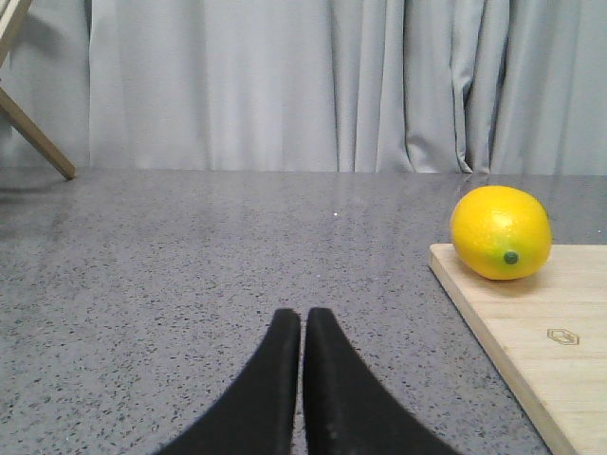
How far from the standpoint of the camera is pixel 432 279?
0.38 metres

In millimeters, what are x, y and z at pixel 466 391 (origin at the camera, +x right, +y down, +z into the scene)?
(88, 99, 255)

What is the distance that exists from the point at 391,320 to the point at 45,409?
0.685 ft

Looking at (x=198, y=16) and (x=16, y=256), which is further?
(x=198, y=16)

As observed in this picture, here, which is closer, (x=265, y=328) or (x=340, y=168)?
(x=265, y=328)

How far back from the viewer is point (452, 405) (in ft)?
0.81

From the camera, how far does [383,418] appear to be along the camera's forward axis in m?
0.07

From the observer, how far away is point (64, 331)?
0.997 ft

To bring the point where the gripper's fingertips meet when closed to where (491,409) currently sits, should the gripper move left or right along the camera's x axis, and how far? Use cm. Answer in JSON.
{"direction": "right", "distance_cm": 9.7}

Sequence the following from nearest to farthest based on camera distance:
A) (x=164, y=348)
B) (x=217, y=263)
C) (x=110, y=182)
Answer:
(x=164, y=348) → (x=217, y=263) → (x=110, y=182)

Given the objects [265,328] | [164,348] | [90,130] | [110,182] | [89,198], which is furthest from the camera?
[90,130]

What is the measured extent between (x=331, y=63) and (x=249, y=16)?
132 millimetres

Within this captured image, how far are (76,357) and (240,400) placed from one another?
24.6 centimetres

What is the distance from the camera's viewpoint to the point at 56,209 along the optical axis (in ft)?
1.75

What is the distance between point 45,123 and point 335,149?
16.83 inches

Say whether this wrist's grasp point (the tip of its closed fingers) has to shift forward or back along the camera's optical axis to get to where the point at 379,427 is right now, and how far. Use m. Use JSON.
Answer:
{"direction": "back", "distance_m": 0.049}

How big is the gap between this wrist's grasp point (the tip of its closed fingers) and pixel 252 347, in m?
0.18

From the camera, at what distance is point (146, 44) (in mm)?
662

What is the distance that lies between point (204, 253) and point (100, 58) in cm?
40.3

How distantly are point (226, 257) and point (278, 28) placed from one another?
0.39 m

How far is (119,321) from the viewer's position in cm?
31.6

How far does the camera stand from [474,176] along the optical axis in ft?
2.31

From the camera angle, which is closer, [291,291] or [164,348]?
[164,348]

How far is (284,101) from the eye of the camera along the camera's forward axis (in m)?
0.69

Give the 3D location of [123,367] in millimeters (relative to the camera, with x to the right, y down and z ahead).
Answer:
(-103, 91, 271)

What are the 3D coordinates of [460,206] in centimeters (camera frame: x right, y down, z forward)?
(11.6, -0.2, 34.8)

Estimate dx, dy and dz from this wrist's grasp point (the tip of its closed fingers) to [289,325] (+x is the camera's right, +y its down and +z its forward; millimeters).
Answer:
(-3, -8, -16)
